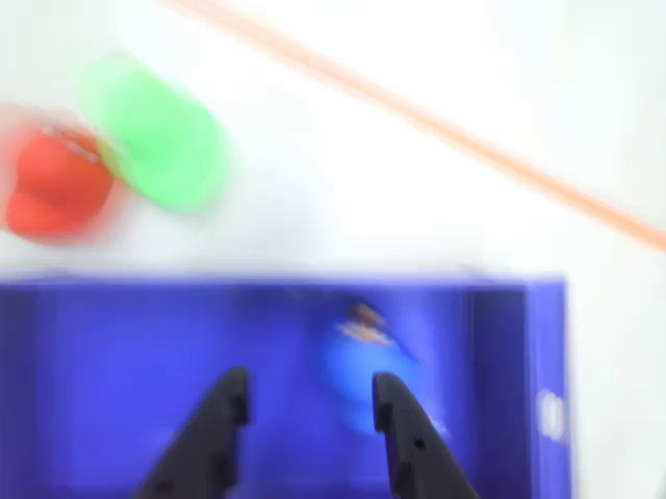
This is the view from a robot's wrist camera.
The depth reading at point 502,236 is 8.9 inches.
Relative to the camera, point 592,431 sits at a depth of 8.0 inches.
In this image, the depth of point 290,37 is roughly 9.6 inches.
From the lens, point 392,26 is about 9.7 inches away.
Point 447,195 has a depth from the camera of 9.1 inches.
